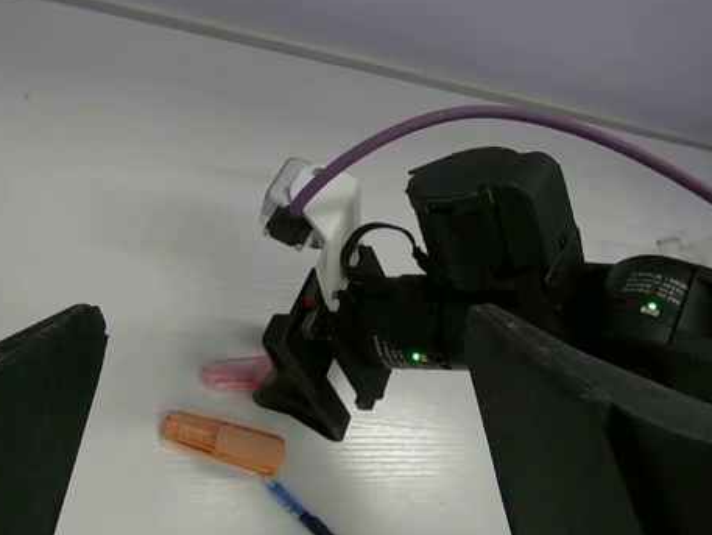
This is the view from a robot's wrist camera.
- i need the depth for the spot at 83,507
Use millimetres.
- I'd say 357 mm.
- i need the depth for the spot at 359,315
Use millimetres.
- I'd say 353 mm.
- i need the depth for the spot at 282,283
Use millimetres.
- I'd say 497 mm.
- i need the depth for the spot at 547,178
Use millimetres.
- I'd say 283 mm.
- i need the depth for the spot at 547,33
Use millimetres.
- I'd say 732 mm.
